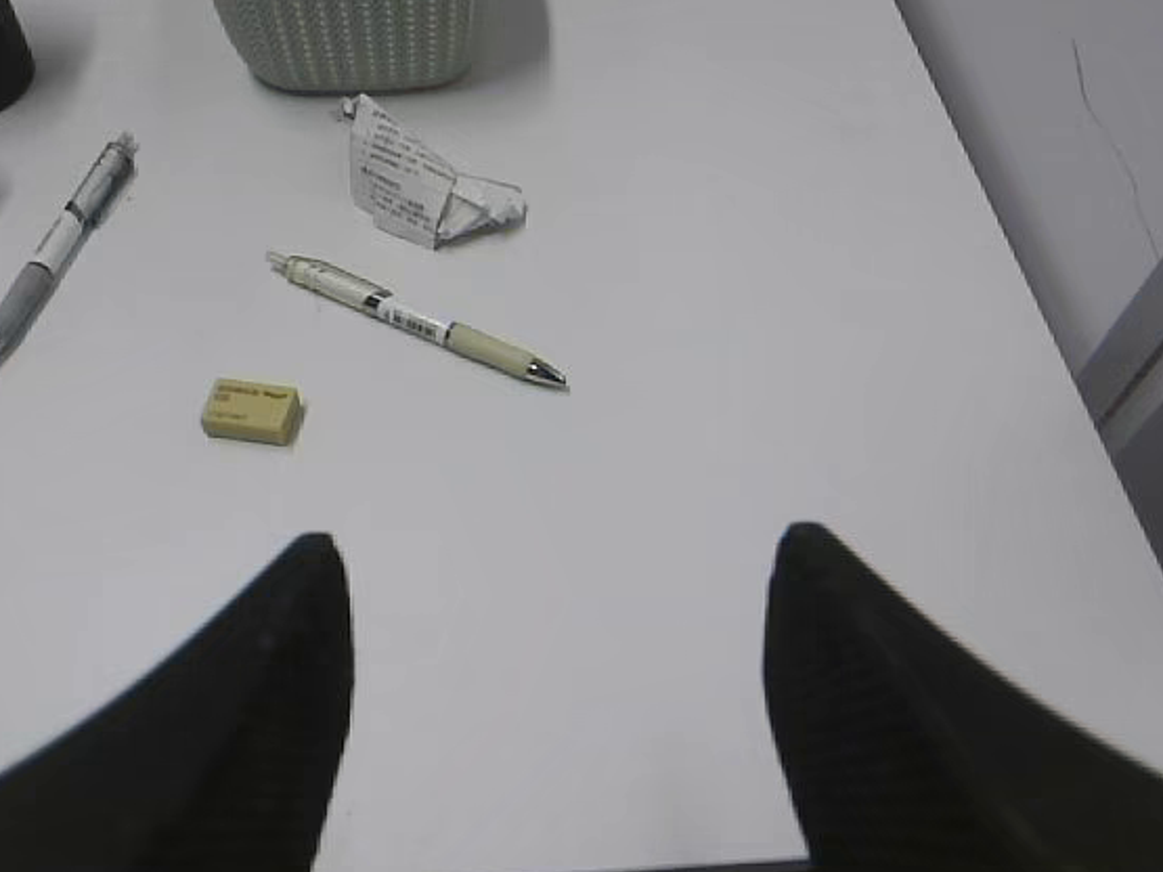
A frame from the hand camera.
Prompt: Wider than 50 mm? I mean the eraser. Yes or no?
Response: No

